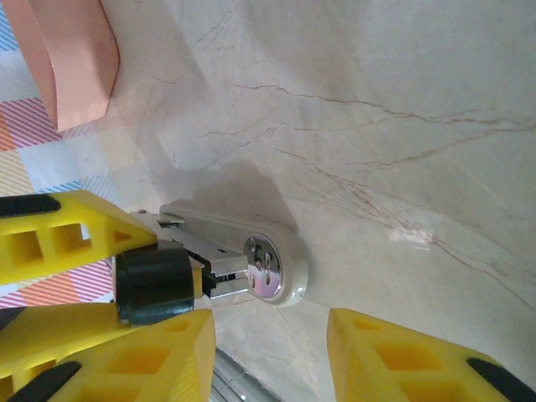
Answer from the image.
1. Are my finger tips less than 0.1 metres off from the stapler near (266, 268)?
yes
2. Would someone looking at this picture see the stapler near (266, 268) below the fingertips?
no
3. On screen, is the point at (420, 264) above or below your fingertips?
above
